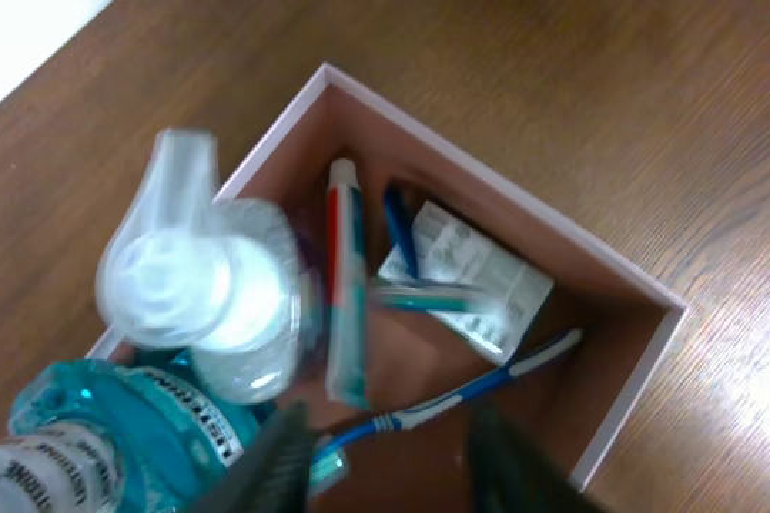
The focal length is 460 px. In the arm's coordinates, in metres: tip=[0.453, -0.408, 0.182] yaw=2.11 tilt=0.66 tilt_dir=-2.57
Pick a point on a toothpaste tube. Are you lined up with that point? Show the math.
Toothpaste tube: pixel (345, 382)
Spot straight below the gripper: (400, 378)
Offset right in the image ≈ -0.028 m
Offset up in the image ≈ -0.001 m
Image right, in the arm's axes = (cos(yaw), sin(yaw)) = (cos(2.11), sin(2.11)) = (-0.513, 0.858)
Image up, in the arm's axes = (-sin(yaw), cos(yaw)) = (-0.858, -0.513)
Move = offset right × image right + offset up × image up = -0.028 × (-0.513, 0.858) + (-0.001) × (-0.858, -0.513) = (0.015, -0.024) m
New position = tip + move = (0.453, -0.408) + (0.015, -0.024) = (0.468, -0.432) m
Length of the move = √(0.015² + (-0.024)²) = 0.028 m
Lined up (within 0.02 m)? 0.028 ≥ 0.02, so no
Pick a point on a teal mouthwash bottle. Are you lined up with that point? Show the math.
Teal mouthwash bottle: pixel (124, 442)
Spot straight below the gripper: (400, 378)
Offset right in the image ≈ -0.083 m
Offset up in the image ≈ -0.013 m
Image right, in the arm's axes = (cos(yaw), sin(yaw)) = (cos(2.11), sin(2.11)) = (-0.513, 0.858)
Image up, in the arm's axes = (-sin(yaw), cos(yaw)) = (-0.858, -0.513)
Move = offset right × image right + offset up × image up = -0.083 × (-0.513, 0.858) + (-0.013) × (-0.858, -0.513) = (0.054, -0.065) m
New position = tip + move = (0.453, -0.408) + (0.054, -0.065) = (0.507, -0.473) m
Length of the move = √(0.054² + (-0.065)²) = 0.085 m
Lined up (within 0.02 m)? 0.085 ≥ 0.02, so no
